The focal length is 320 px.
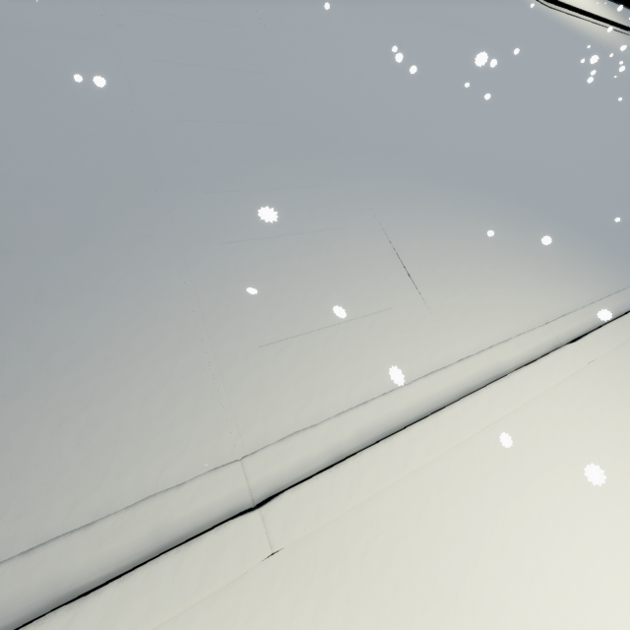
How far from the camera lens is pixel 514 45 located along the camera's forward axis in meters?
11.6

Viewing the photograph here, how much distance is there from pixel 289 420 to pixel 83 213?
10.5 feet

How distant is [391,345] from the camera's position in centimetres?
397

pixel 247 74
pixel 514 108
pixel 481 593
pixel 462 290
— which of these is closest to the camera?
pixel 481 593

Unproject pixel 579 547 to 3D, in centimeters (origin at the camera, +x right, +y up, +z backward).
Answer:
(273, -240, -325)

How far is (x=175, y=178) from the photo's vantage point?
407 centimetres

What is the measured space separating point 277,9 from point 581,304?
29.0ft

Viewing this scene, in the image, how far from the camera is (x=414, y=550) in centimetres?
276

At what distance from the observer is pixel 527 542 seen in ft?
10.2

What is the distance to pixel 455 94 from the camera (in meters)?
8.02

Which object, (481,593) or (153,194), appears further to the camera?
(153,194)

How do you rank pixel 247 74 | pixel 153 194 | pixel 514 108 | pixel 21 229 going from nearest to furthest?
pixel 21 229, pixel 153 194, pixel 247 74, pixel 514 108

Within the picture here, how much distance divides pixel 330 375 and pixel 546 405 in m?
2.83

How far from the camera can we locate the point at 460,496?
122 inches

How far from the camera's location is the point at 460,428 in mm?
3393

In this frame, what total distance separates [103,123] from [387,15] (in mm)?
9143

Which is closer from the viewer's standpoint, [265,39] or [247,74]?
[247,74]

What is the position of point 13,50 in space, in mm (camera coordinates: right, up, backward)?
(-4000, 3504, -4176)

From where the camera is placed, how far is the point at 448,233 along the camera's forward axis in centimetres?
534

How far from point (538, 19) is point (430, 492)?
21.7 meters

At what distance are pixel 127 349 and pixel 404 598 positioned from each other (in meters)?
3.23

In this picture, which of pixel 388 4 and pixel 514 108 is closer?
pixel 514 108

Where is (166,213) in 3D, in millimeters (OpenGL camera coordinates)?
(-1789, 1231, -3805)
